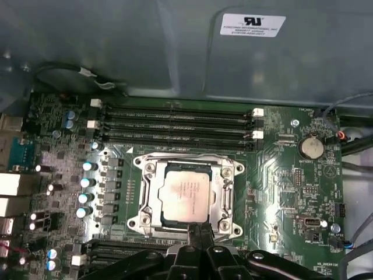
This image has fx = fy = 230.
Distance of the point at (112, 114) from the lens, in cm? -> Estimated at 22 centimetres.
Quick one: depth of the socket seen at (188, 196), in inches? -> I'd estimate 8 inches.
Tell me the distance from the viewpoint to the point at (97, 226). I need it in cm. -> Approximately 21 centimetres.
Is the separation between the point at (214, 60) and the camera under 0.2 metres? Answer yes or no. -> Yes
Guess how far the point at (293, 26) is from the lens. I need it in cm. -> Estimated at 12 centimetres.
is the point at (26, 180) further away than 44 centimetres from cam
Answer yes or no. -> No
